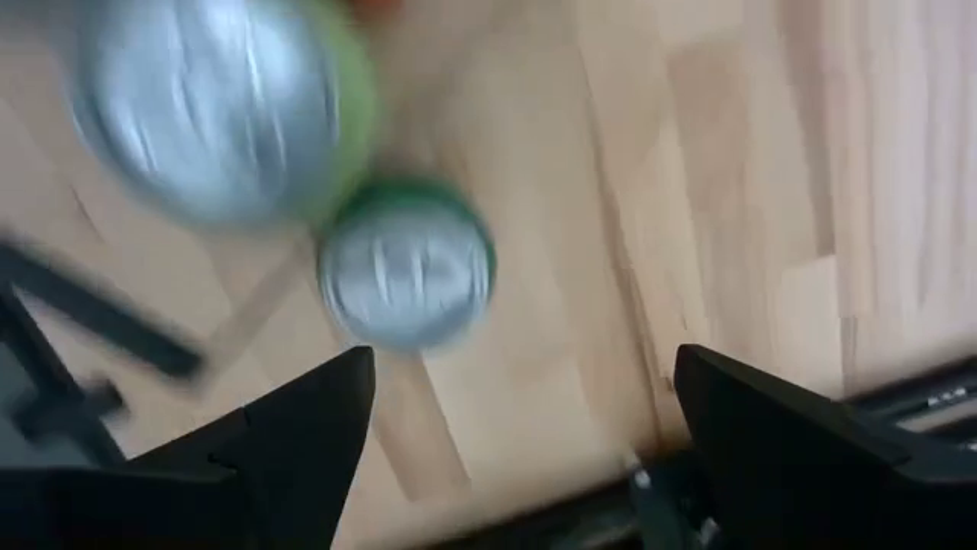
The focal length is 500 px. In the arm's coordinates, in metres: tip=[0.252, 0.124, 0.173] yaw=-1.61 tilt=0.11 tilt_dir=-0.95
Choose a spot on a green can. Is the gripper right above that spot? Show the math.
Green can: at (406, 274)
Where the gripper would land: (476, 219)
Offset right in the image ≈ -0.031 m
Offset up in the image ≈ 0.004 m
Image right, in the arm's axes = (cos(yaw), sin(yaw)) = (cos(-1.61), sin(-1.61)) = (-0.039, -0.999)
Image up, in the arm's axes = (-sin(yaw), cos(yaw)) = (0.999, -0.039)
Move = offset right × image right + offset up × image up = -0.031 × (-0.039, -0.999) + 0.004 × (0.999, -0.039) = (0.005, 0.031) m
New position = tip + move = (0.252, 0.124) + (0.005, 0.031) = (0.257, 0.155) m
Length of the move = √(0.005² + 0.031²) = 0.031 m
Lined up (within 0.02 m)? 0.031 ≥ 0.02, so no
